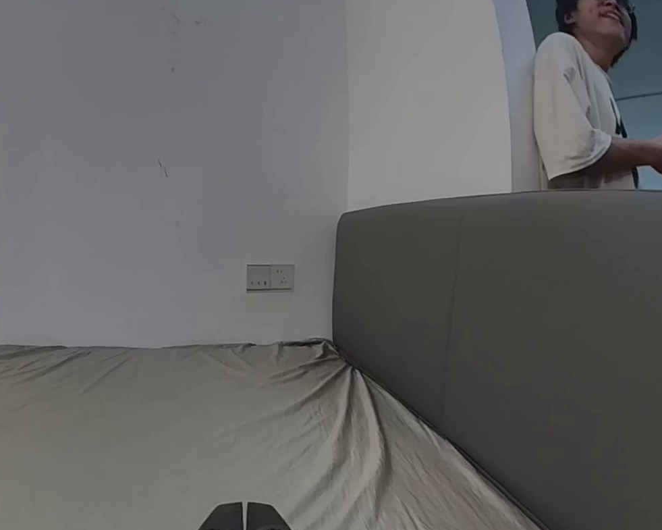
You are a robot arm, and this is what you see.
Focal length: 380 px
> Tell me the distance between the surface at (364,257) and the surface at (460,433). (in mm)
Close to 619 millimeters.
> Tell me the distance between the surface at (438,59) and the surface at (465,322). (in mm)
Close to 666 millimeters.
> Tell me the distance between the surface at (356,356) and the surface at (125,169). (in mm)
Close to 1016 millimeters.
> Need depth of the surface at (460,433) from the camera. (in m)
Estimated at 0.677 meters.
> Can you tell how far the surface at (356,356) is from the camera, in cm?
119.2 centimeters, roughly.
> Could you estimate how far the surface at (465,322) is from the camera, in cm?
Somewhere near 70.3 centimeters.
